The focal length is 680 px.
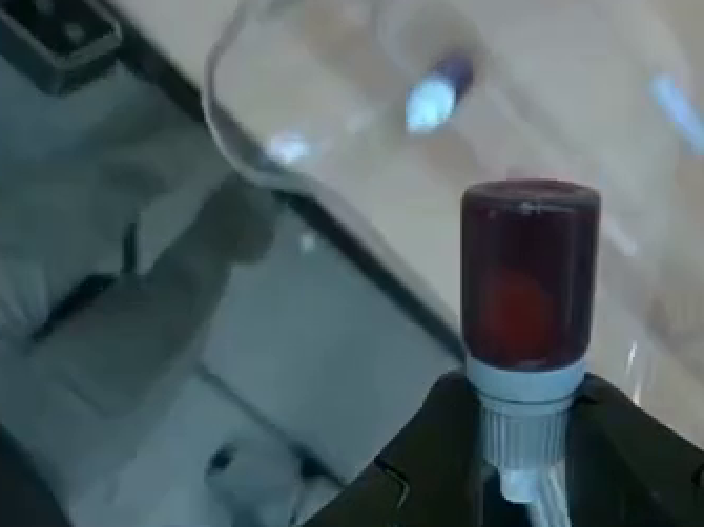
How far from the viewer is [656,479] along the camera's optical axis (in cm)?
6.7

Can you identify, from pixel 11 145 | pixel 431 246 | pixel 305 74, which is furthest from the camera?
pixel 11 145

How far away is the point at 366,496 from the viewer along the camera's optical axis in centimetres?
6.7

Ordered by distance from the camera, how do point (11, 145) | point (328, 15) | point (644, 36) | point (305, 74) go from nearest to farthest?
point (644, 36), point (328, 15), point (305, 74), point (11, 145)

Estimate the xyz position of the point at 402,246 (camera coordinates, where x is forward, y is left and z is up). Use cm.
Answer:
(39.0, -3.0, 0.9)

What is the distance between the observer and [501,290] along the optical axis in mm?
86

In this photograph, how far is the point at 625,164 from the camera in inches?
11.70

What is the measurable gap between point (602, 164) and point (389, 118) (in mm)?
107

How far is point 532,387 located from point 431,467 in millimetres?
24

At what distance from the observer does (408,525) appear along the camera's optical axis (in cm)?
6.1

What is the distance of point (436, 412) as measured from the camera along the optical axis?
0.090 metres

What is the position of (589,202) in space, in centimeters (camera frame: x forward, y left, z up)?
(8.2, -2.9, 0.8)

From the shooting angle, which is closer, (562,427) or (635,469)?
(635,469)

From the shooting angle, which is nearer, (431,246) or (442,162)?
(442,162)

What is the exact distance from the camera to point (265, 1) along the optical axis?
13.38 inches

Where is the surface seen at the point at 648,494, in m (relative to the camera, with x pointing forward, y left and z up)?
(0.065, -0.030, -0.024)

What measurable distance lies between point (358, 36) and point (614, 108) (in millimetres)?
123

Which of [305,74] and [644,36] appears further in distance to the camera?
[305,74]

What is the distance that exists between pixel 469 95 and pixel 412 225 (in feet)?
0.285

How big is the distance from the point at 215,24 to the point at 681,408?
1.061ft

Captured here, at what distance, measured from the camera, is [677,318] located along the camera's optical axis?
1.083ft

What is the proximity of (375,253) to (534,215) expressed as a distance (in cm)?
32.2

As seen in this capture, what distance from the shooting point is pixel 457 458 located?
74 millimetres
